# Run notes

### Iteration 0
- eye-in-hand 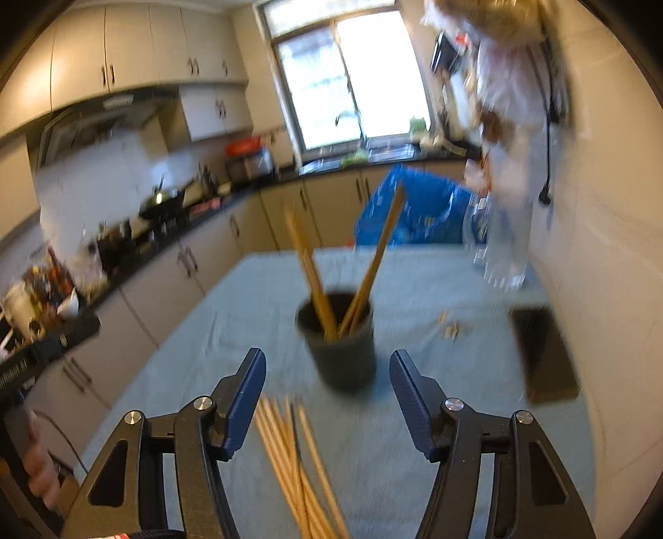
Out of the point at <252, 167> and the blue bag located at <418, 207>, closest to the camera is the blue bag located at <418, 207>.
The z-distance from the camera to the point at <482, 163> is 40.0 inches.

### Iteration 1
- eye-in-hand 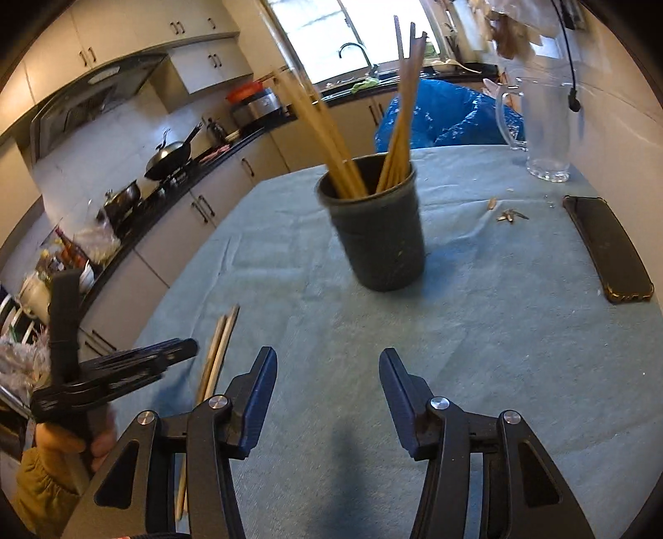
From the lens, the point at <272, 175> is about 59.1 inches away.
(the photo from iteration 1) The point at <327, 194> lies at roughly 7.9 inches from the camera.

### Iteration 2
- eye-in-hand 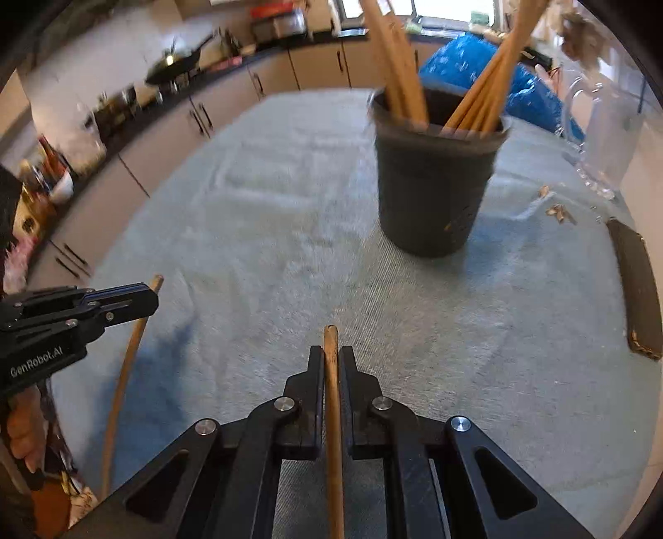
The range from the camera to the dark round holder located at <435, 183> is 4.8 inches.
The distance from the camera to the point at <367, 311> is 6.4 inches.
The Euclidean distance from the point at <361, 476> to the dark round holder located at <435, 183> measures 6.7 inches.
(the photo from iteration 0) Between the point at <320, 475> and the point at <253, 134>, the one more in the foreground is the point at <320, 475>.
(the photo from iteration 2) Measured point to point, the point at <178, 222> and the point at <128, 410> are 8.4 inches apart.
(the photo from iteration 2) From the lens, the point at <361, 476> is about 4.5 inches away.
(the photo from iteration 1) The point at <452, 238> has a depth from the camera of 9.4 inches.
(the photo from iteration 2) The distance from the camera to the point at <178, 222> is 10.2 inches.
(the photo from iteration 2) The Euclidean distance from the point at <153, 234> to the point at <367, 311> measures 10.8 inches.
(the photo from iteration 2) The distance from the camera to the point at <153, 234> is 10.2 inches.
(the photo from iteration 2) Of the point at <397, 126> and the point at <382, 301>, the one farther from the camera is the point at <382, 301>.
